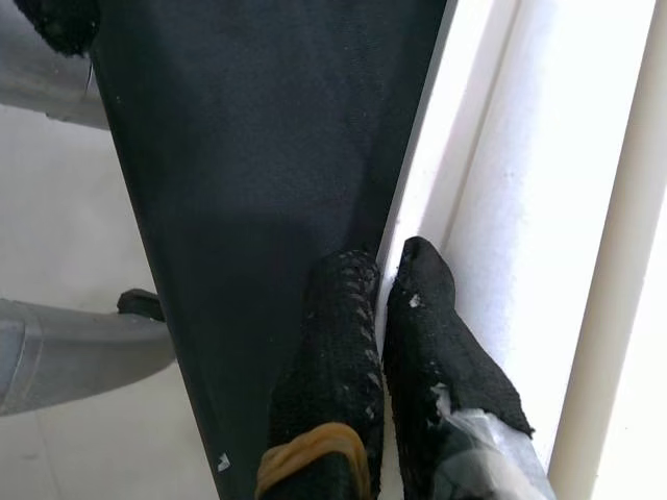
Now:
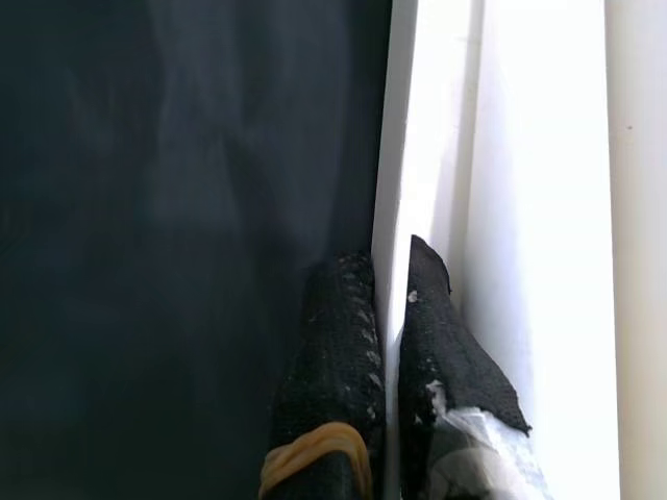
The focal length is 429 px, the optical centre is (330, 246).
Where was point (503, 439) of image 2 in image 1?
on the gripper
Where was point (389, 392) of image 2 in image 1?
on the gripper
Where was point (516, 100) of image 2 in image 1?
out of view
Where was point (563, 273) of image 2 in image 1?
out of view
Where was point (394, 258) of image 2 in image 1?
moved
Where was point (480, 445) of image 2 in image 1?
on the gripper
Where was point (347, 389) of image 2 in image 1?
on the gripper
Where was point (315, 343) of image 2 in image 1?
on the gripper
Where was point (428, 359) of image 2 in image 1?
on the gripper
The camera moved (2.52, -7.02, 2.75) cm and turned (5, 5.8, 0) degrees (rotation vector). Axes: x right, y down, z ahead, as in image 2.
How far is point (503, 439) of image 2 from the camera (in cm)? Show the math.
Match in image 1: it moves with the camera, so can't triangulate
Depth by eye ≈ 5.2 cm
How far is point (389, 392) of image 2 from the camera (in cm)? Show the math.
Match in image 1: it moves with the camera, so can't triangulate
Depth by eye ≈ 6.7 cm
